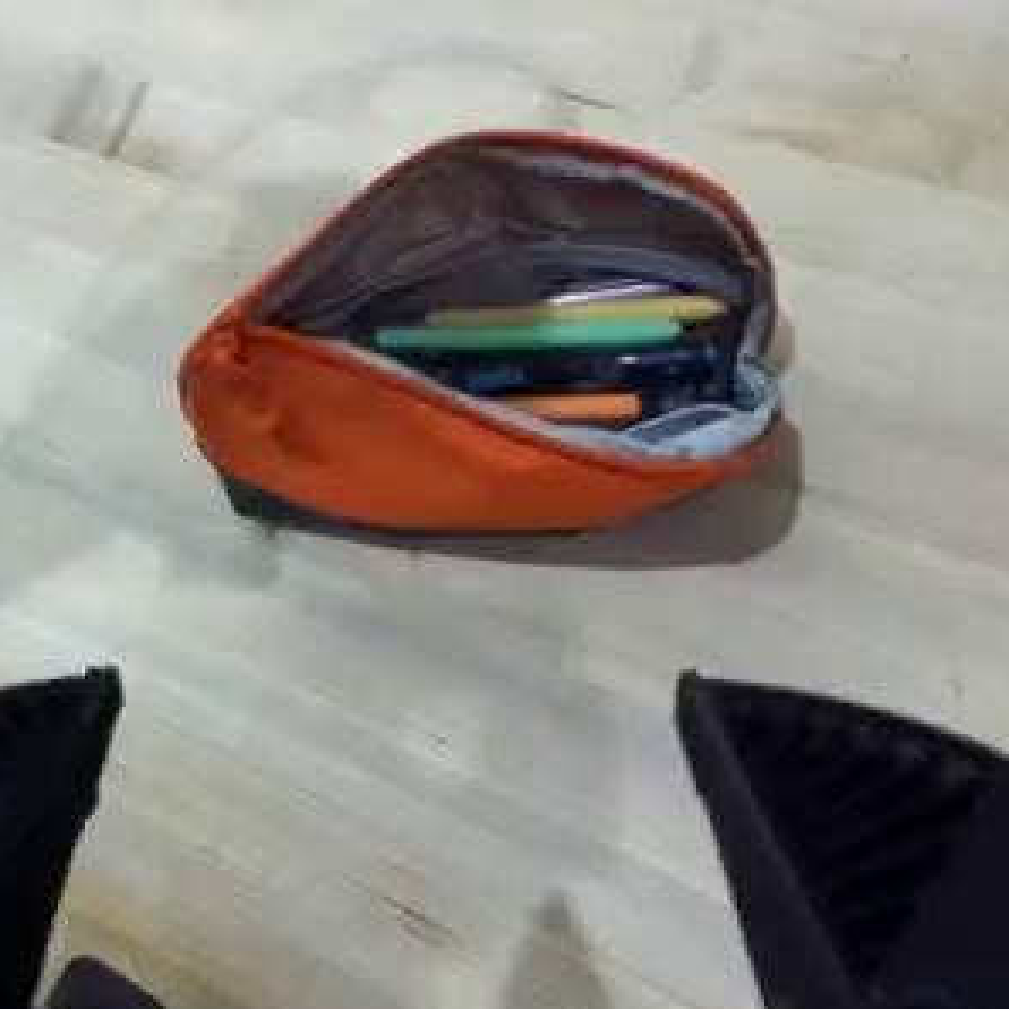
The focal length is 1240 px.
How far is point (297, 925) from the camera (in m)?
0.468
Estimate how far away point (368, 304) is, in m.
0.473
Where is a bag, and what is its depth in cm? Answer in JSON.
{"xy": [405, 460], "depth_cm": 44.0}
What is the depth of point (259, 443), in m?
0.466
